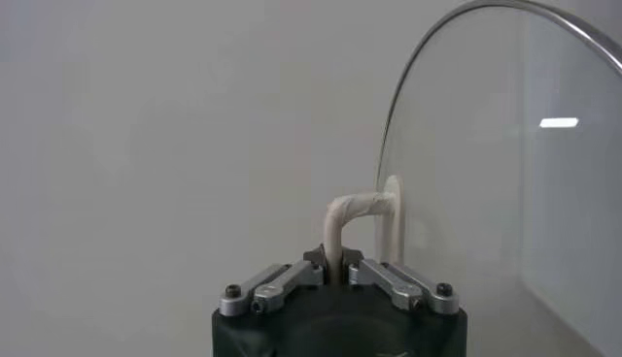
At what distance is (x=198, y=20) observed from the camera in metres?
0.54

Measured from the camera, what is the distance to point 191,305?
0.60 m

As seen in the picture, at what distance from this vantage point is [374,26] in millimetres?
531

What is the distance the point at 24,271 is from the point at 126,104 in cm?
36.7

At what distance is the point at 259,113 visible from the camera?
55.4cm

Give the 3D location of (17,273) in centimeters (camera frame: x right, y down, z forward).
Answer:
(-54.3, 17.1, 58.3)

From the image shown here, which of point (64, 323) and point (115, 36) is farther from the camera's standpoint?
point (64, 323)

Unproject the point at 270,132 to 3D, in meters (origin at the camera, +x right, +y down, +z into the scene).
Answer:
(-0.073, -0.083, 0.558)

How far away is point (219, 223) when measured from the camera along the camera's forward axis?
58.0cm

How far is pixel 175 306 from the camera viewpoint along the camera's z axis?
1.966 feet

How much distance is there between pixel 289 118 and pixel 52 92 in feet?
1.33

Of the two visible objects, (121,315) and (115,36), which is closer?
(115,36)

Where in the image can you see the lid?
(506, 165)

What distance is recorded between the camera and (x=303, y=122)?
1.818ft

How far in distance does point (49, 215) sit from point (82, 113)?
0.653 ft

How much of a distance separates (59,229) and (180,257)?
8.78 inches

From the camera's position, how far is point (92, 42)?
53.1cm
